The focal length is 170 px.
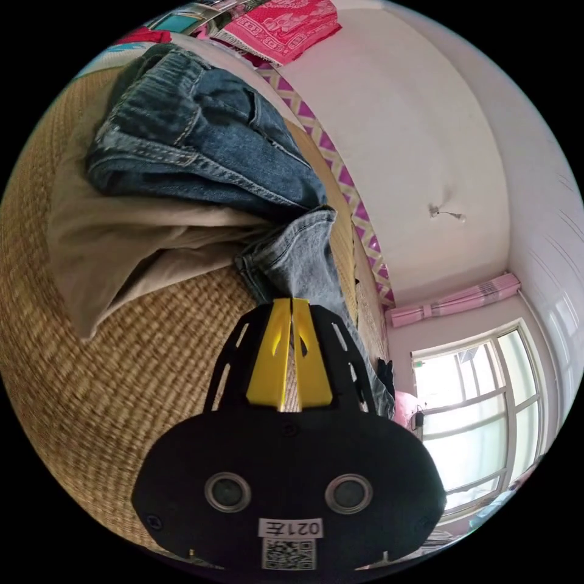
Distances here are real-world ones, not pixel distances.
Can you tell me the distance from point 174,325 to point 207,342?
0.124 ft

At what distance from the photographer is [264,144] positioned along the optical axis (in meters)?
0.132

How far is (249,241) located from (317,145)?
2.021 m

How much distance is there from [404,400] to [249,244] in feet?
6.007

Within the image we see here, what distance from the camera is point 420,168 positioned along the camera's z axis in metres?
1.267

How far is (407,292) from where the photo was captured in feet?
8.090

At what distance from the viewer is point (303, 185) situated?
218 mm

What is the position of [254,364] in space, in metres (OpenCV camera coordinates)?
(-0.019, 0.031, 0.075)

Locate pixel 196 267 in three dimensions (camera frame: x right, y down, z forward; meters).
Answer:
(-0.098, -0.030, 0.153)

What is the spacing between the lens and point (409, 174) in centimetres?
136.8

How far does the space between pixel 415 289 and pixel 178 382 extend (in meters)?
3.102

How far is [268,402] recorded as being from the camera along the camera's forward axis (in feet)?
0.199

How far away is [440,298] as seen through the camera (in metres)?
2.191

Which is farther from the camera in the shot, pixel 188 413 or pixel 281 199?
pixel 281 199

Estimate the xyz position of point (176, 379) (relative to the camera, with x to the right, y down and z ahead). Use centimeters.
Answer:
(-10.2, 7.1, 11.6)

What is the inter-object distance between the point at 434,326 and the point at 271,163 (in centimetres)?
302.2

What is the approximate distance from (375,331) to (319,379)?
1.266 metres

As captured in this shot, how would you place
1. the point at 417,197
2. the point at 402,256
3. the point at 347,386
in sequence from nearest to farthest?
the point at 347,386 < the point at 417,197 < the point at 402,256

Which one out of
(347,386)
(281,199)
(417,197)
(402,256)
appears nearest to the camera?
(347,386)

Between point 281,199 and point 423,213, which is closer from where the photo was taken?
point 281,199

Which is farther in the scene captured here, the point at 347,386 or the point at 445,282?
the point at 445,282

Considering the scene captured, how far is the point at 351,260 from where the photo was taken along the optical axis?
941mm

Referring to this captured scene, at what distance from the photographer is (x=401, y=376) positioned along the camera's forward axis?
192.6cm
